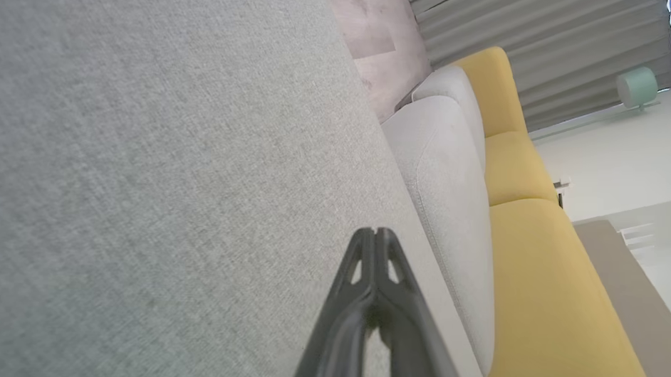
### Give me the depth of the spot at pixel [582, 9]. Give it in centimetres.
Around 284.0 cm.

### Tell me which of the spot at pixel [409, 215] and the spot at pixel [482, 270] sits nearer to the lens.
The spot at pixel [409, 215] is nearer the lens.

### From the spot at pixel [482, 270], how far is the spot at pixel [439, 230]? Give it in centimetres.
Around 28.3 cm, point to point.

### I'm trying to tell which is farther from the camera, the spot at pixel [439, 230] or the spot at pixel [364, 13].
My answer is the spot at pixel [364, 13].

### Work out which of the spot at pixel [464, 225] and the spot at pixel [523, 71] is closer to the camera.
Pretty sure it's the spot at pixel [464, 225].

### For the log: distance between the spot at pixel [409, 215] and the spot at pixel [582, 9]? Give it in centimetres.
The distance is about 356.4 cm.

